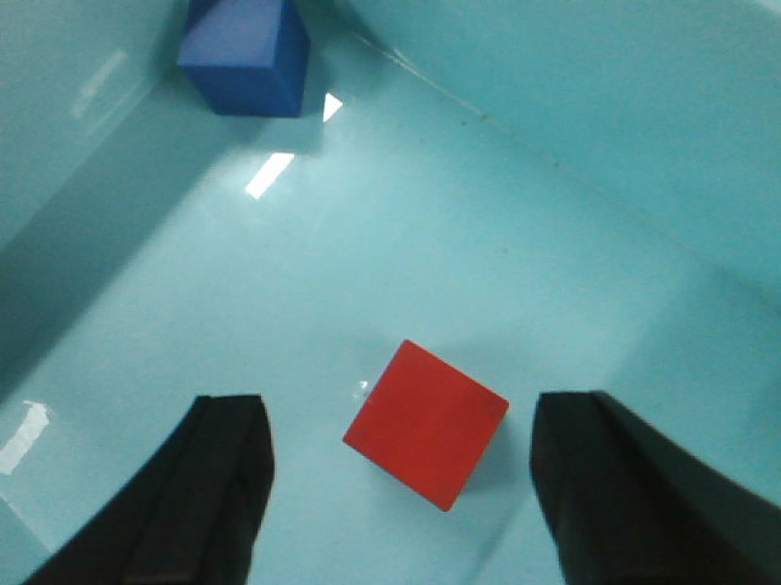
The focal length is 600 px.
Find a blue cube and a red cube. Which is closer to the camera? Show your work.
Blue cube: at (245, 55), depth ≈ 21.5 cm
Red cube: at (426, 422), depth ≈ 17.0 cm
Compare the depths: 17.0 < 21.5
Closer: red cube
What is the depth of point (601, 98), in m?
0.19
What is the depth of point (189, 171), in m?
0.24
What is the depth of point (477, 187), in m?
0.23
